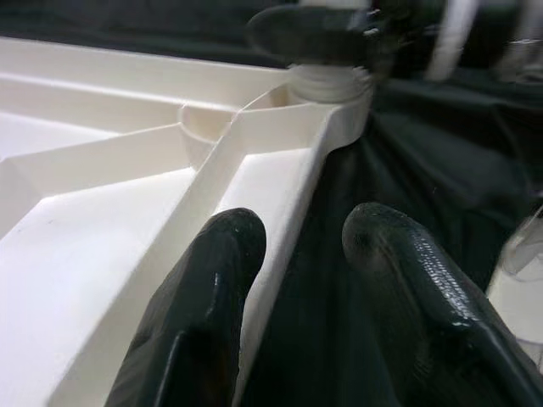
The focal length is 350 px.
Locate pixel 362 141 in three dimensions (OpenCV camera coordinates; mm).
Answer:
(62, -43, 238)

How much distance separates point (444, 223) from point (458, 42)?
0.094 metres

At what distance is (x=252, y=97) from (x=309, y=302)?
14.5 cm

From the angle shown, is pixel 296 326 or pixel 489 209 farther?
pixel 489 209

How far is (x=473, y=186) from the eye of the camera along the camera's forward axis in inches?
8.20

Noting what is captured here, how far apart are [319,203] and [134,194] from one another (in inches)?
4.36

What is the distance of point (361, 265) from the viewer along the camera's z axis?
8.7cm

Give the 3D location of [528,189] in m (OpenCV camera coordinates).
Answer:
(0.157, -0.008, 0.208)

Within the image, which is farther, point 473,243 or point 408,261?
point 473,243

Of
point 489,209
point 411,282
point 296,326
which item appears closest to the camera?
point 411,282

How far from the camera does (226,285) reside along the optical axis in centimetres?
6.4

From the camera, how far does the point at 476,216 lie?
0.641ft

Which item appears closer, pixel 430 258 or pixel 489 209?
pixel 430 258

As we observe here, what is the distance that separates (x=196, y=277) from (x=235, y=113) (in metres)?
0.184

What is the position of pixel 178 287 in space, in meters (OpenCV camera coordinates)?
(-0.018, 0.016, 0.063)

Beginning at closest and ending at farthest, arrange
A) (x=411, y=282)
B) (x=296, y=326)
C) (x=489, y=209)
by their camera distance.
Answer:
(x=411, y=282) < (x=296, y=326) < (x=489, y=209)

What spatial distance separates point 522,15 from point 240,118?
147 mm

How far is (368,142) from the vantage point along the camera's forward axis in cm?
23.7

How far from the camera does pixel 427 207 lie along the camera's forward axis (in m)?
0.199

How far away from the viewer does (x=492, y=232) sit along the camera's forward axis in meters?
0.190

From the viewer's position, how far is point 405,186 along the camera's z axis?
21.0cm

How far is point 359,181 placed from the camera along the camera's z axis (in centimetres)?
21.3

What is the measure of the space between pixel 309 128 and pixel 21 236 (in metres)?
0.172
